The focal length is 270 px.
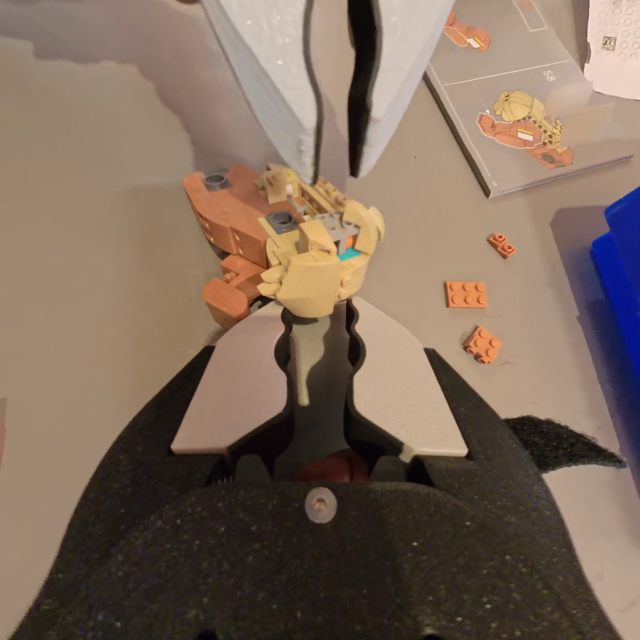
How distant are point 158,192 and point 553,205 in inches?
10.34

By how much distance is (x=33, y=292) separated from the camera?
0.146 metres

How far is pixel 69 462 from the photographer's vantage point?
12.9 centimetres

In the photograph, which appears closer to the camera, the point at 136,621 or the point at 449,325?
the point at 136,621

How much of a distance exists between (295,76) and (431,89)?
19.5 centimetres

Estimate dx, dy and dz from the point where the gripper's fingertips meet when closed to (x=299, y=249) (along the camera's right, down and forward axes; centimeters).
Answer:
(-0.8, -1.9, -3.6)

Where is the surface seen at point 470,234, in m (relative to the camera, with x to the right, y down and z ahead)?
(0.099, -0.056, 0.176)

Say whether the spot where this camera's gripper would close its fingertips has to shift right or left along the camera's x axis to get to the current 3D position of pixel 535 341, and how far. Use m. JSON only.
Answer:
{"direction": "right", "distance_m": 0.131}

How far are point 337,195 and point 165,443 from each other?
11.3 cm

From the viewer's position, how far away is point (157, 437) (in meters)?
0.064

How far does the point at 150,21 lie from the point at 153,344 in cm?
23.9

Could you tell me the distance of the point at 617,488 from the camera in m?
0.146

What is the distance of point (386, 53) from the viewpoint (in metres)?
0.070

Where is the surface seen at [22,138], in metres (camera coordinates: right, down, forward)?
(-0.185, -0.113, 0.167)

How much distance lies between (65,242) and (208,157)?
97 mm

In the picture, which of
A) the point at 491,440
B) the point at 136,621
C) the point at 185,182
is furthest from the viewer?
the point at 185,182

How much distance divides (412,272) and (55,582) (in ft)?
0.572

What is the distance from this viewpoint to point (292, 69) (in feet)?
0.223

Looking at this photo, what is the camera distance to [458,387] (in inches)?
3.13

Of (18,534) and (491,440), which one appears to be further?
(18,534)

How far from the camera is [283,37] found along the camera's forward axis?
0.064m

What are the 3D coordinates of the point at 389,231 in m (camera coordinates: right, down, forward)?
(0.045, -0.057, 0.172)

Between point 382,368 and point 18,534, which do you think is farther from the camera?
point 18,534

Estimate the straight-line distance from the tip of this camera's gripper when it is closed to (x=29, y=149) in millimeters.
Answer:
204

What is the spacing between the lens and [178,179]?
0.554 feet

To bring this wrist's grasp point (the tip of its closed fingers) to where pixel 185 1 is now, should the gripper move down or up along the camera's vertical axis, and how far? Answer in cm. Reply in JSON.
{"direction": "up", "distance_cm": 17.2}

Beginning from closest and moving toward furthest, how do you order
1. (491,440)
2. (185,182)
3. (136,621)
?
(136,621) → (491,440) → (185,182)
